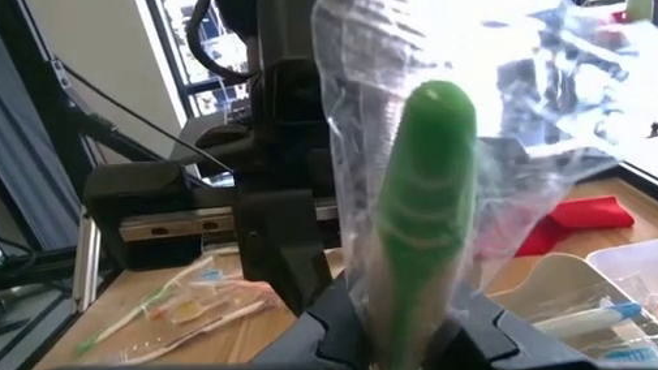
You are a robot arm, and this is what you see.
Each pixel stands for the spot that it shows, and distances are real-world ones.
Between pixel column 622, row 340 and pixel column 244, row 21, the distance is two hundred fifty-three millimetres.
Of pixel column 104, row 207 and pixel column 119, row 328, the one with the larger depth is pixel column 119, row 328.
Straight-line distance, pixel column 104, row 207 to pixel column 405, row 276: one hundred fifty-one millimetres.
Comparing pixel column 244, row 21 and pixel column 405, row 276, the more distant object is pixel column 244, row 21.
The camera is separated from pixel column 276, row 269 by one hundred seventy millimetres.
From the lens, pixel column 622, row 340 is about two hundred twelve millimetres away.
